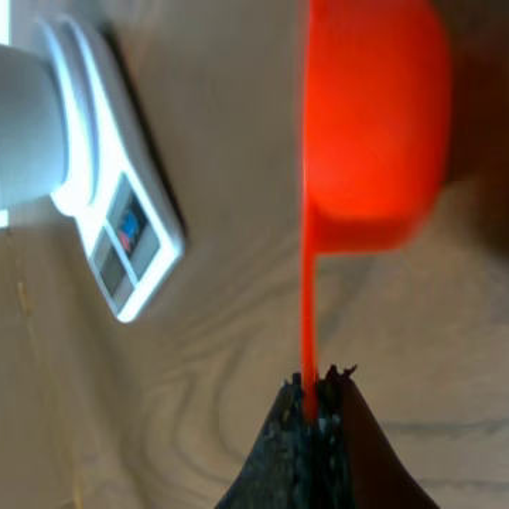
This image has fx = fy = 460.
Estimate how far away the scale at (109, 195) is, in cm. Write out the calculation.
Actual span ≈ 20.6 cm
Edges: (20, 49), (128, 321)
Span in pixels = √((128 − 20)² + (321 − 49)²) = 293 px
Distance from the camera = focal length × actual span ÷ span in pixels = 460 × 20.6 ÷ 293 = 32.3 cm
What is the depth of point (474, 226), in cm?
13.2
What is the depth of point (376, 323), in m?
0.170
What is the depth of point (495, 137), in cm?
12.2
